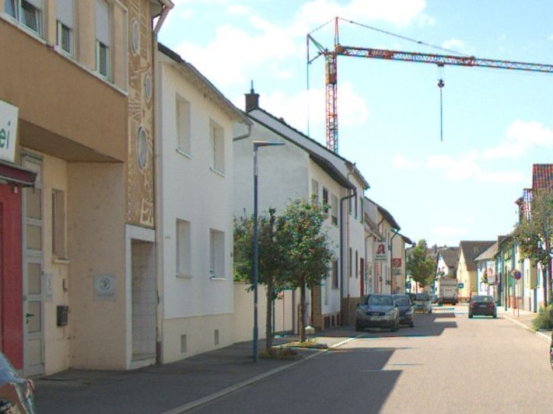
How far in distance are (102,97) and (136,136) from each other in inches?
105

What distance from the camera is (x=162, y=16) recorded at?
2834cm

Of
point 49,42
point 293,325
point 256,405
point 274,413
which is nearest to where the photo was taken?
point 274,413

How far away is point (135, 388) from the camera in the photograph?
21439 millimetres

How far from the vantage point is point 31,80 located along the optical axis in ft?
65.6

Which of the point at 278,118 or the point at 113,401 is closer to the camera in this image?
the point at 113,401

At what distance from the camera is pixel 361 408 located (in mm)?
17035

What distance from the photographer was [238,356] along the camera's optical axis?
3125 cm

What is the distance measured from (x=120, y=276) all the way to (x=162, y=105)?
15.0 feet

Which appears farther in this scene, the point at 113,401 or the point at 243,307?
the point at 243,307

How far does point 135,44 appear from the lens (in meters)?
26.8

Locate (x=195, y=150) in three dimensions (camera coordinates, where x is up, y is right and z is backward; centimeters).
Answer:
(131, -195, -3178)

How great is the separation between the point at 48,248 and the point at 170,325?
16.4 feet

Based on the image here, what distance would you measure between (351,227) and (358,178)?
15.6ft

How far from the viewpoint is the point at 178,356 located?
2949 cm

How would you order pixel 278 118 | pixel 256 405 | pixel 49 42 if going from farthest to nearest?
pixel 278 118, pixel 49 42, pixel 256 405

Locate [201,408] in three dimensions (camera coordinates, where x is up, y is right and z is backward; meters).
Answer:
(-2.76, -1.08, -18.17)

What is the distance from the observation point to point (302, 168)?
48.8 m

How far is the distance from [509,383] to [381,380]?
8.58 feet

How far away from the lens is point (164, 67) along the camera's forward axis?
2853cm

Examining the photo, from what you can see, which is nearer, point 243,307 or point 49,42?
point 49,42

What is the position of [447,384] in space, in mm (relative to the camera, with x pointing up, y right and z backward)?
(-2875, 2866, -21034)

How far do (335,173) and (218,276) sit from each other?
1803 cm
